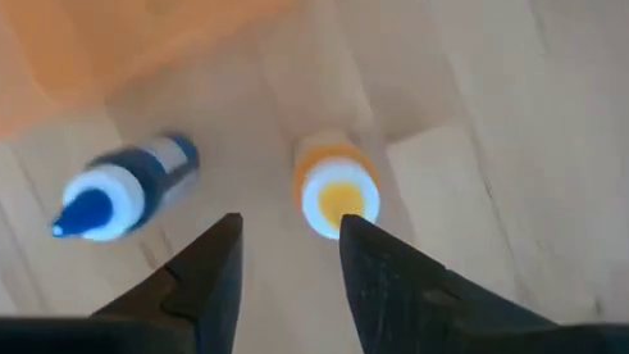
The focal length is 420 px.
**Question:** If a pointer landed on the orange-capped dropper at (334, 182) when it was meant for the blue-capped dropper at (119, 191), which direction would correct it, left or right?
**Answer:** Left.

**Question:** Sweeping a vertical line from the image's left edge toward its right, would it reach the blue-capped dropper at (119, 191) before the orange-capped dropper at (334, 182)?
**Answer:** Yes.

